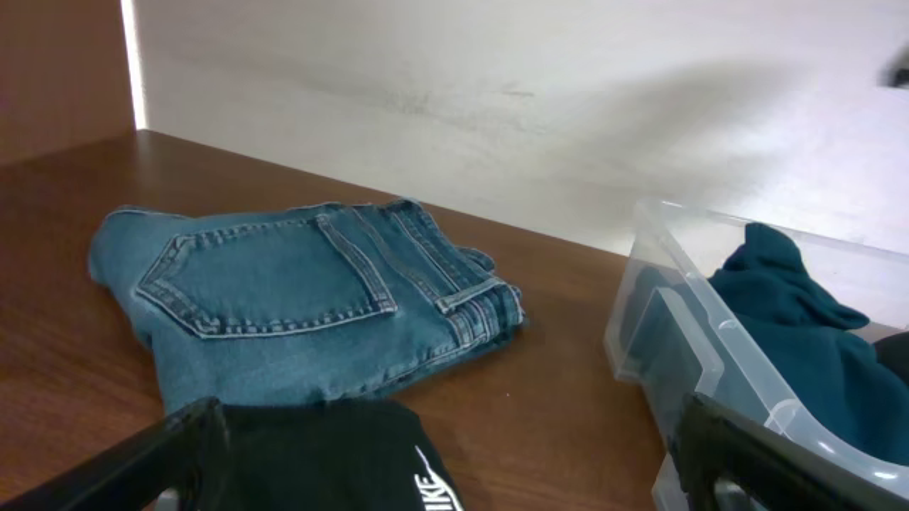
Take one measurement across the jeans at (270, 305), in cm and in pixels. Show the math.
True size ≈ 26.4 cm
Edge pixels: (123, 310), (518, 299)
Size in pixels = √((518 − 123)² + (310 − 299)²) = 395 px
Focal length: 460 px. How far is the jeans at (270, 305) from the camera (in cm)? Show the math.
Depth = focal length × true size / size in pixels = 460 × 26.4 / 395 = 30.7 cm
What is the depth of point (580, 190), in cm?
59.9
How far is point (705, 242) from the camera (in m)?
0.41
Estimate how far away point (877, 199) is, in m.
0.54
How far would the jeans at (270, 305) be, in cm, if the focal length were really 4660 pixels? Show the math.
Depth = focal length × true size / size in pixels = 4660 × 26.4 / 395 = 311.5 cm
